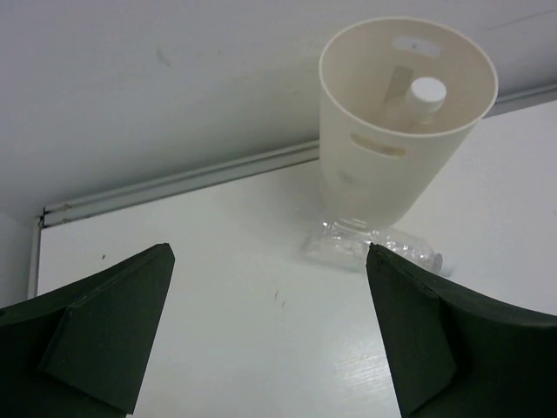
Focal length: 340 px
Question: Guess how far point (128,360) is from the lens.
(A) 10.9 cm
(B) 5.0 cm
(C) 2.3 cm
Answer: A

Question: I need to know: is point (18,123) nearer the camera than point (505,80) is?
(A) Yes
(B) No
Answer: A

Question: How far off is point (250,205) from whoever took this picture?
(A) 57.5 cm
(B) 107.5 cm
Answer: A

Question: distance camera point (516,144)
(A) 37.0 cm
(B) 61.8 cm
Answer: B

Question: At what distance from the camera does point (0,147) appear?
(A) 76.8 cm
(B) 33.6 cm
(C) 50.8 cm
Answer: C

